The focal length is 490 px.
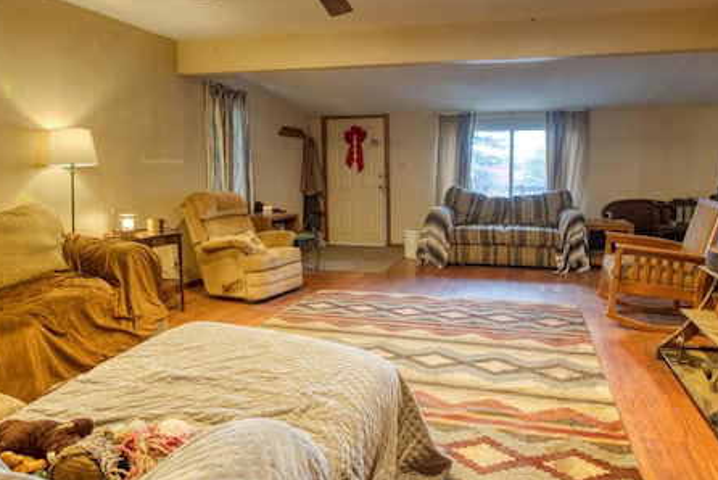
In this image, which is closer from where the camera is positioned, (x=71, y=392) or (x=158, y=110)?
(x=71, y=392)

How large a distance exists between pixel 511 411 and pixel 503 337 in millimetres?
1007

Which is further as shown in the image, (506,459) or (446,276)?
(446,276)

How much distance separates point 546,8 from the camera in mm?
3317

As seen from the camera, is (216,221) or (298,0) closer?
(298,0)

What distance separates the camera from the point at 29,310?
240 centimetres

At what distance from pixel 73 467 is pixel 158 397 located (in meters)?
0.36

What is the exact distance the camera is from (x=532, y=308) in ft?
12.7

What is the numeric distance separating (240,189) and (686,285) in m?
4.29

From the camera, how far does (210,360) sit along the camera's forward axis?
5.26 ft

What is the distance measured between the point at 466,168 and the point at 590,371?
4418 millimetres

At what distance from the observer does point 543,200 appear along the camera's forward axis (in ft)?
19.4

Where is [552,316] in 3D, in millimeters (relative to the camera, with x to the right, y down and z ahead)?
(1480, 578, 3635)

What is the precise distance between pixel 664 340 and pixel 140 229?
3.87 meters

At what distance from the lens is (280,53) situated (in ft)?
14.0

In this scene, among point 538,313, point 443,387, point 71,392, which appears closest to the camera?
point 71,392

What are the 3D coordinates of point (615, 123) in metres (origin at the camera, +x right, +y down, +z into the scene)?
(3.40, -1.54, 6.18)

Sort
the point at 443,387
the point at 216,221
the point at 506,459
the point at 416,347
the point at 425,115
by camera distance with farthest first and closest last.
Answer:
1. the point at 425,115
2. the point at 216,221
3. the point at 416,347
4. the point at 443,387
5. the point at 506,459

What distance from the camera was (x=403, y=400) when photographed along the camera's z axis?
171 cm

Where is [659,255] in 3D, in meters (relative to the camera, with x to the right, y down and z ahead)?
(2.04, 0.10, 3.19)

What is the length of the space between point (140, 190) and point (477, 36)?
3.04 m

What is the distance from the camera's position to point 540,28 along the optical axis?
3568 mm

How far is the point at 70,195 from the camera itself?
11.8ft
